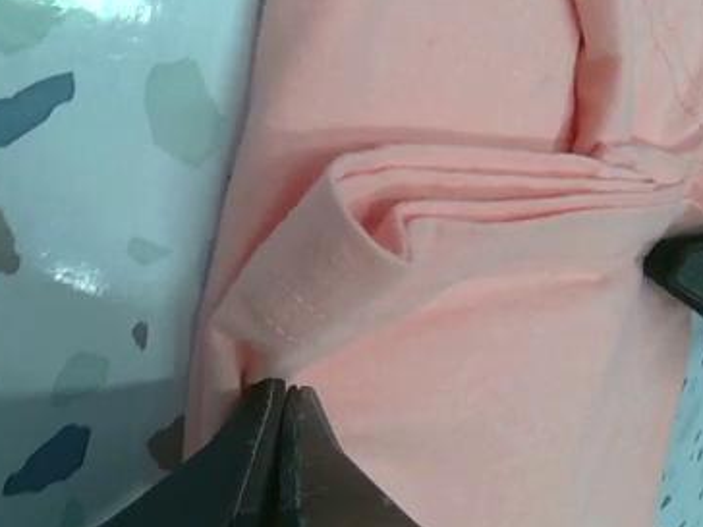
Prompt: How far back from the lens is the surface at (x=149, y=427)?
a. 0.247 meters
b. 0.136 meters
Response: b

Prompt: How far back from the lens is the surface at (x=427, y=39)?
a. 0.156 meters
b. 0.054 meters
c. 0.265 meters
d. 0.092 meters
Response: a

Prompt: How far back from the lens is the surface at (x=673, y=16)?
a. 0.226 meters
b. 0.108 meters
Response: a

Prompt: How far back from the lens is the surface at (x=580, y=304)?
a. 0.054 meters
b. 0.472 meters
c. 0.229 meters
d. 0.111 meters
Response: c

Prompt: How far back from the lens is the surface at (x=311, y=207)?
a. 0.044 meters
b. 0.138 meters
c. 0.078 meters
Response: b

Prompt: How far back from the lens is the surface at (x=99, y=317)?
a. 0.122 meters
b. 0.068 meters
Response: a

